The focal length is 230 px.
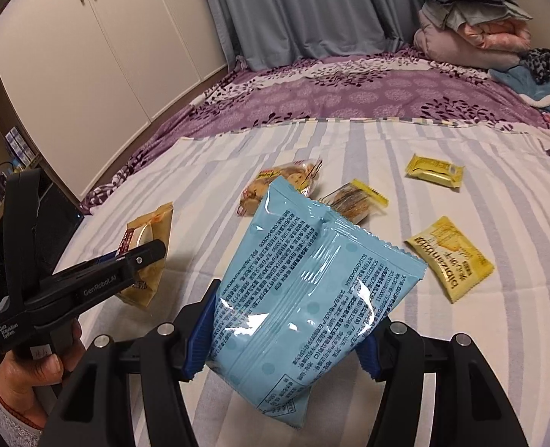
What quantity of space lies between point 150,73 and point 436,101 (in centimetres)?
108.8

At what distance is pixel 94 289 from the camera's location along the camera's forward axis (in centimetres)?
10.8

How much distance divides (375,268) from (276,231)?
0.042 meters

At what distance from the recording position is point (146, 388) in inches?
1.79

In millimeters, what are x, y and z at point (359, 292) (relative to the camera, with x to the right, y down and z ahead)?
(32, 26, 81)

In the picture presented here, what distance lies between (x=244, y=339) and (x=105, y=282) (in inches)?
4.00

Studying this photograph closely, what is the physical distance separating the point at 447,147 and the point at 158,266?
42.8cm

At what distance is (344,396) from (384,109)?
65.1 centimetres

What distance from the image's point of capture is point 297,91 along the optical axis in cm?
77.0

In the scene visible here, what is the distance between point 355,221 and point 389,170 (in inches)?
4.55

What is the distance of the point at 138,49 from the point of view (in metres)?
0.647

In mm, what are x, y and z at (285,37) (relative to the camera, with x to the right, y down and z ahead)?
(50, -1050, 1018)

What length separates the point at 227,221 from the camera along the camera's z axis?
29.5 cm

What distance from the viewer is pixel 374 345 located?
2.78 inches

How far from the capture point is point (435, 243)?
0.169 meters

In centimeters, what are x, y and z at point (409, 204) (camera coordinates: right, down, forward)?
(14.5, -2.1, 22.3)

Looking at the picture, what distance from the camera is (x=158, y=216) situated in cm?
20.4

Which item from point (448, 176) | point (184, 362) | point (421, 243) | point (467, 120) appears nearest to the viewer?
point (184, 362)

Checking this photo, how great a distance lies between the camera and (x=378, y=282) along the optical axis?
0.271 ft

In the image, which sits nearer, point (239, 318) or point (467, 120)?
point (239, 318)

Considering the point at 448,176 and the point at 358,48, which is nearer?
the point at 448,176

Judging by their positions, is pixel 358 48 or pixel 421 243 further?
pixel 358 48

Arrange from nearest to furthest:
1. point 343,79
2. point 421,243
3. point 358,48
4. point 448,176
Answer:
point 421,243 → point 448,176 → point 343,79 → point 358,48
